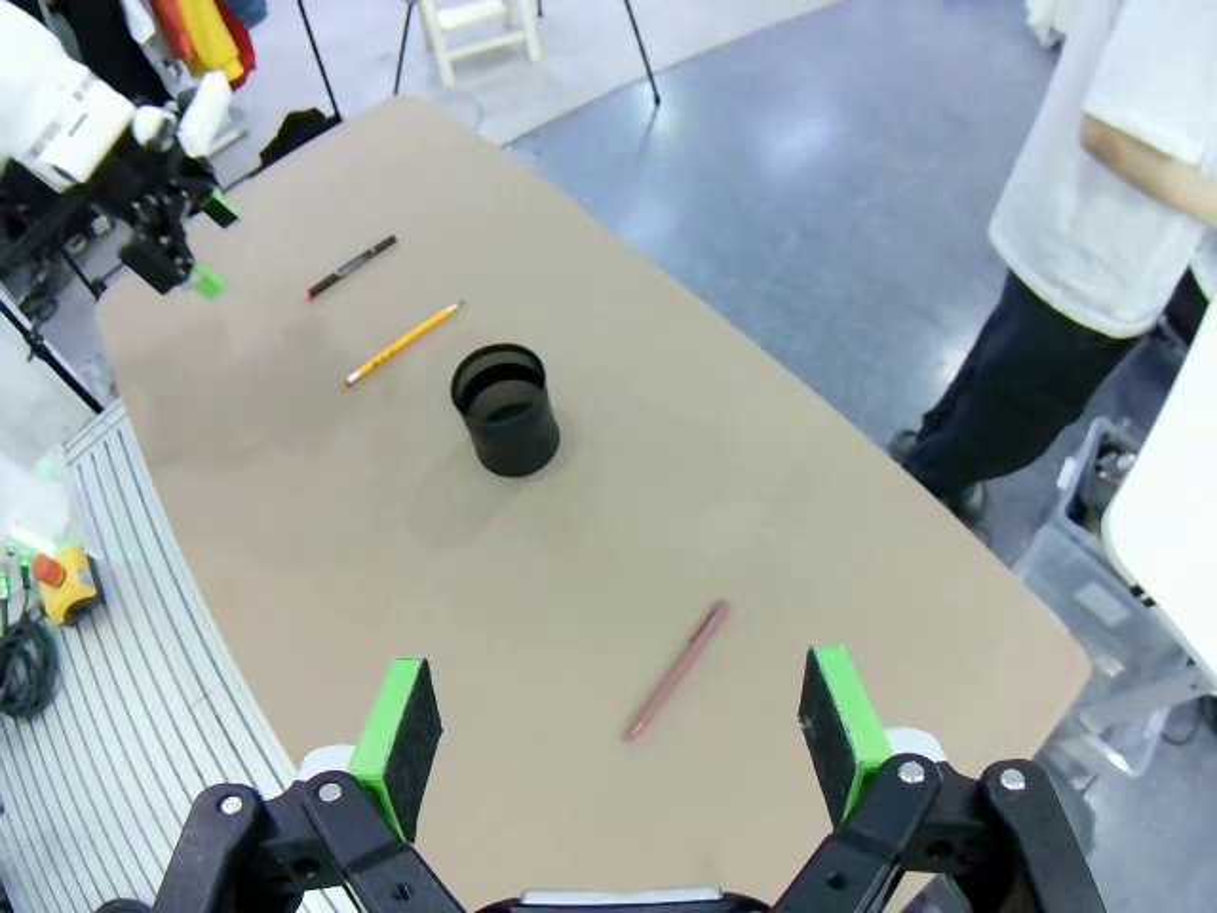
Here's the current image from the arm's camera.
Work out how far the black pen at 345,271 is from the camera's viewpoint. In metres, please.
0.771 m
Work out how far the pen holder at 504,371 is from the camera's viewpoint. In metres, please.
0.606 m
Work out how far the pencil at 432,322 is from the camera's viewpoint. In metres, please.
0.726 m
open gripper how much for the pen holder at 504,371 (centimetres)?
6.8 cm
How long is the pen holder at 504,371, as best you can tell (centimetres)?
12.2 cm
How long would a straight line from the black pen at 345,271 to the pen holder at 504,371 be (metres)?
0.321 m
